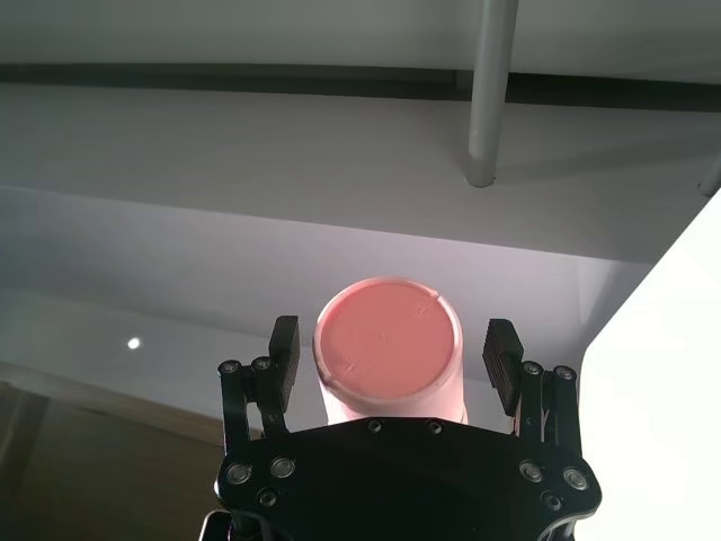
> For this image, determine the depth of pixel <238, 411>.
13.0 centimeters
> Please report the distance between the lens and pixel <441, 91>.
93.4 centimeters
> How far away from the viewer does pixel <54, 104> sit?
112.2 centimeters
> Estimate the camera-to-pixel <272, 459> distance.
10.9 centimeters
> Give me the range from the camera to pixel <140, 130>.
99.5 centimeters
